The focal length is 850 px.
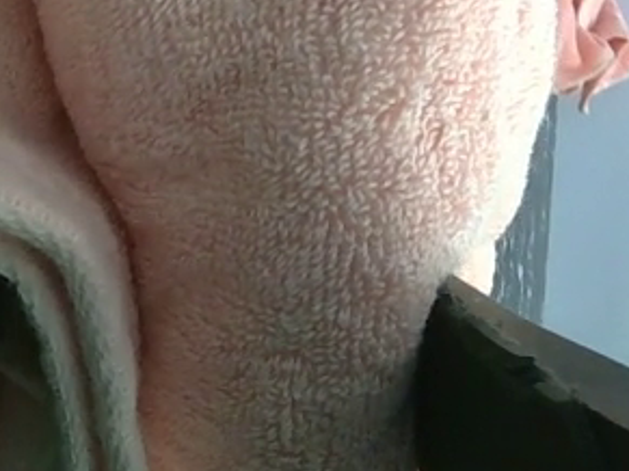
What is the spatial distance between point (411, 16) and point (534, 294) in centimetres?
89.5

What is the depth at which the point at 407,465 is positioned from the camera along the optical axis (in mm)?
124

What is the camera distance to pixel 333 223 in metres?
0.10

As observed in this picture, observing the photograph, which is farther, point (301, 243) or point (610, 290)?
point (610, 290)

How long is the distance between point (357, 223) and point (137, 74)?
3.1cm

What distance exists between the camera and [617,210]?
3.359 ft

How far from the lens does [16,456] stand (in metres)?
0.13

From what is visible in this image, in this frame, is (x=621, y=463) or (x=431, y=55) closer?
(x=621, y=463)

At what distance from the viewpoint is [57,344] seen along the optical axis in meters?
0.10

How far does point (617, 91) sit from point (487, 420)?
95.3cm

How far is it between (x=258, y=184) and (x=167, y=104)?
0.56 inches

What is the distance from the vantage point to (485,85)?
104mm

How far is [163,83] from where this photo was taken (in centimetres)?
9.5

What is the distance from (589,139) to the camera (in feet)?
3.31

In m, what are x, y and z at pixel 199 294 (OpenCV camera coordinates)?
(-0.015, 0.007, 0.107)

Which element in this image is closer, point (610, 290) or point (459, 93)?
point (459, 93)

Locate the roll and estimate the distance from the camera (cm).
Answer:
[277, 61], 9.5 cm

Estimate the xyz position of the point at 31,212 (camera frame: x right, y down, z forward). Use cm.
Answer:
(-3.2, -0.2, 9.2)
